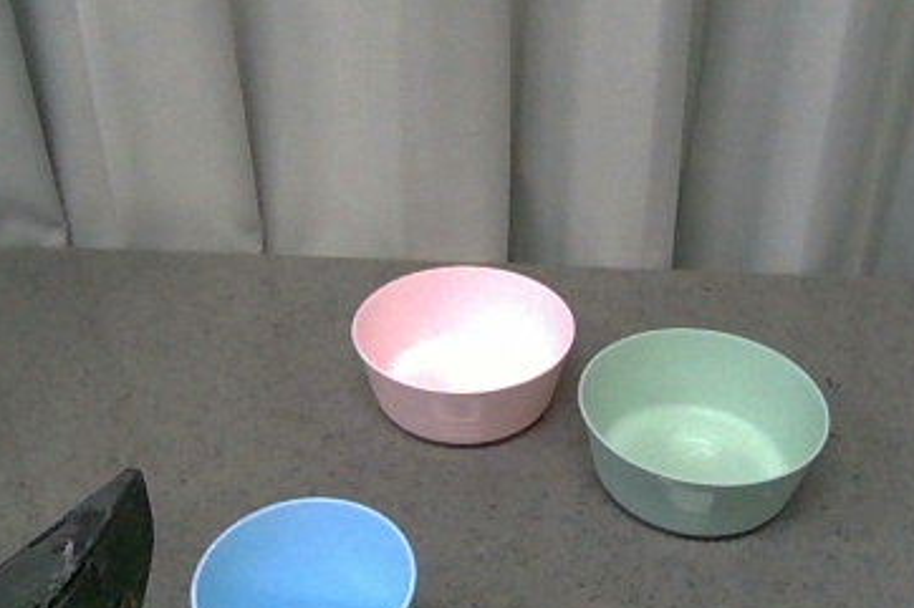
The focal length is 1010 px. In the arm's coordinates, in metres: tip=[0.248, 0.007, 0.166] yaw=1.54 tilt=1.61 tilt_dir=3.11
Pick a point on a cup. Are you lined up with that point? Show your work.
Cup: pixel (304, 586)
Spot straight below the gripper: below the image
Gap right in the image ≈ -0.077 m
Gap up in the image ≈ 0.213 m
Image right, in the arm's axes = (cos(yaw), sin(yaw)) = (cos(1.54), sin(1.54)) = (0.031, 1.000)
Image up, in the arm's axes = (-sin(yaw), cos(yaw)) = (-1.000, 0.031)
Move = gap right × image right + gap up × image up = -0.077 × (0.031, 1.000) + 0.213 × (-1.000, 0.031) = (-0.215, -0.070) m
Goal = tip + move = (0.248, 0.007) + (-0.215, -0.070) = (0.033, -0.063) m
Length of the move = √((-0.215)² + (-0.070)²) = 0.226 m
Lined up (within 0.02 m)? 0.226 ≥ 0.02, so no
